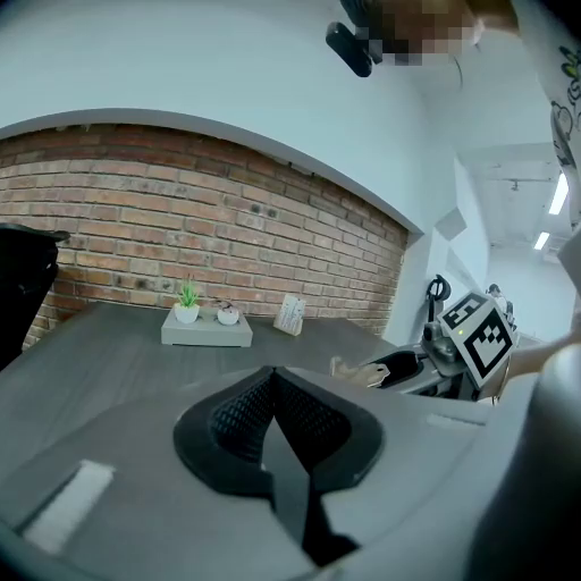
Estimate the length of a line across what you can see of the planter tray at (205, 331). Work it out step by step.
True size ≈ 23.4 cm
Edges: (162, 326), (250, 328)
Size in the image = sqrt((250 - 162)^2 + (328 - 326)^2) = 88 px
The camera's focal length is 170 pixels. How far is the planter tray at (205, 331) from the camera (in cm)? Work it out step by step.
Depth = focal length * true size / size in the image = 170 * 23.4 / 88 = 45.2 cm
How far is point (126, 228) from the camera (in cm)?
48.2
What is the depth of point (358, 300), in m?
0.96
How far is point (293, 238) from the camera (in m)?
0.73
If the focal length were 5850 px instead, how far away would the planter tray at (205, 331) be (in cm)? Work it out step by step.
Depth = focal length * true size / size in the image = 5850 * 23.4 / 88 = 1555.6 cm
